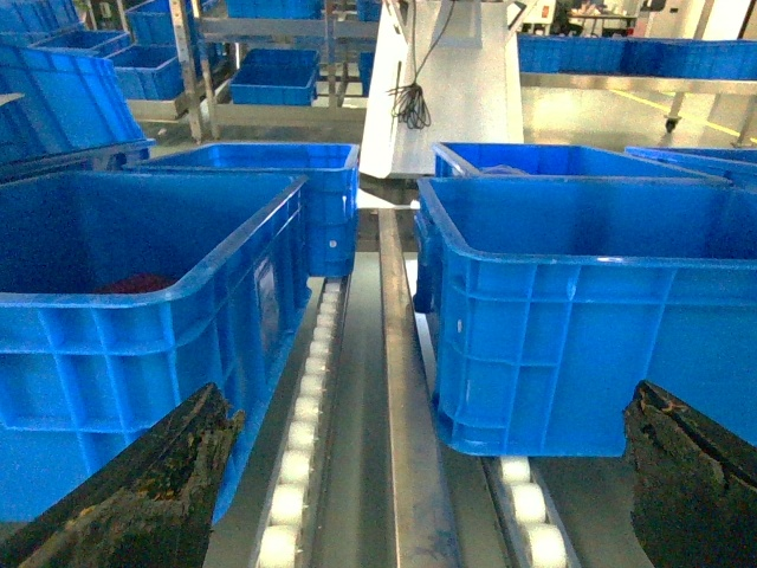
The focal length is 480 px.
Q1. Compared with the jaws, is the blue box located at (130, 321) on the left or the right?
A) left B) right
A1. A

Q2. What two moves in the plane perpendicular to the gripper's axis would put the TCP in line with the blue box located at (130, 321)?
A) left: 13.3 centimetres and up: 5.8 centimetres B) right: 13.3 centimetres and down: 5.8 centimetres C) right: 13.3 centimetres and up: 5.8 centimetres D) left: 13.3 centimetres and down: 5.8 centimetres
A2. D

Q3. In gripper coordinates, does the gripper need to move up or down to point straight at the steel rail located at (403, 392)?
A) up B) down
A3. B

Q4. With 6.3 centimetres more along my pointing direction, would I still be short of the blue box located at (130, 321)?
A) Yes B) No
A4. A

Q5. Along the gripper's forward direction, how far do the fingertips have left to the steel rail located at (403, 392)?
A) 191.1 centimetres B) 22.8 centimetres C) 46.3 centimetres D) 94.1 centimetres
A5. B

